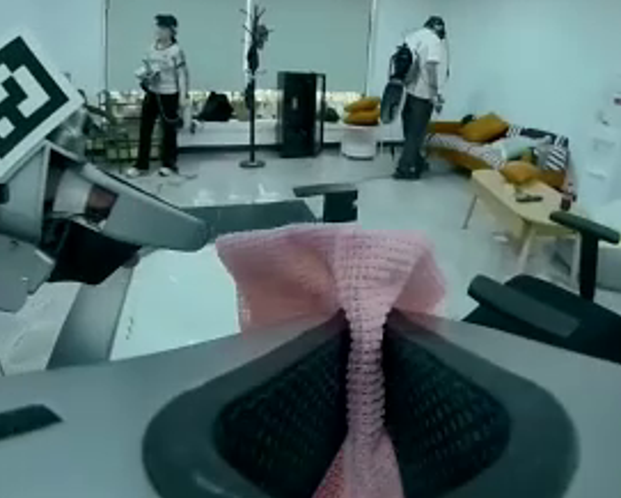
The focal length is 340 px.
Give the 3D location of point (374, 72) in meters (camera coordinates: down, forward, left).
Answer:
(-2.393, 4.252, -0.849)

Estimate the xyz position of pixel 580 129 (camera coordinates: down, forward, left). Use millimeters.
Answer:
(-992, 2547, -2571)

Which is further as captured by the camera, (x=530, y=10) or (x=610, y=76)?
(x=530, y=10)

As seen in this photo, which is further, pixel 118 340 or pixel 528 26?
pixel 528 26

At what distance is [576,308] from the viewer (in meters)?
0.93

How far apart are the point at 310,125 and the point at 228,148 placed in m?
1.13

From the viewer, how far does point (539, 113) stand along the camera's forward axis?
2.94 m

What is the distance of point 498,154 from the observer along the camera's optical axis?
297.7 centimetres

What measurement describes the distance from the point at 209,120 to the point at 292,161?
1216mm

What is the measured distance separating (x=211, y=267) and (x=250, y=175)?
3091 mm

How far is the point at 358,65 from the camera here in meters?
4.21

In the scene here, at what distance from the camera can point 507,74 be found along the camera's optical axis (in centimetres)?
318.6

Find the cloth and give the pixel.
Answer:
[331,288]

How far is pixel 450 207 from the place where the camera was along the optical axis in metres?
2.92

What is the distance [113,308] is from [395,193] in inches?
117.24

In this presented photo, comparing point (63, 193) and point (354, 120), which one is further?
point (354, 120)

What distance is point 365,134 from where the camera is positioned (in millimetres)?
4148

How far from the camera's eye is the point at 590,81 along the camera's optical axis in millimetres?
2313
